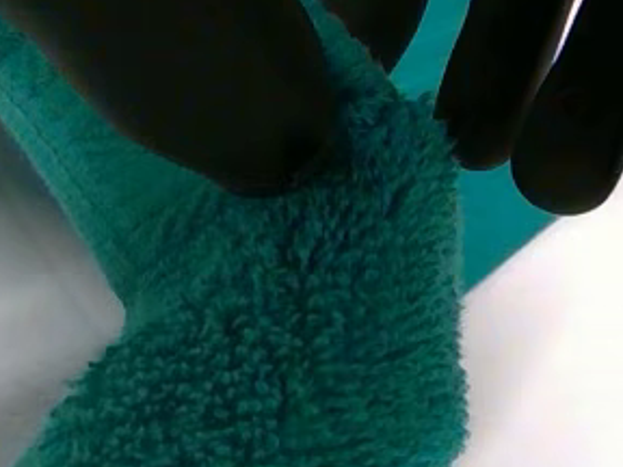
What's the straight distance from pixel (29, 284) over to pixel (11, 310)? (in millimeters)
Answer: 8 mm.
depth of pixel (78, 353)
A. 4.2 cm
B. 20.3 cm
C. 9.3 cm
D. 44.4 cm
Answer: B. 20.3 cm
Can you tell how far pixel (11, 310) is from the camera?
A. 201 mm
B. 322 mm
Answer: A. 201 mm
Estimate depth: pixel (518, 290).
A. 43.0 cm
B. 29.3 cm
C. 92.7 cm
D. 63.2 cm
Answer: B. 29.3 cm
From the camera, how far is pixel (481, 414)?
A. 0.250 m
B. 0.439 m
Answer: A. 0.250 m
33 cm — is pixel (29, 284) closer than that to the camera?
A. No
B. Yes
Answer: B. Yes
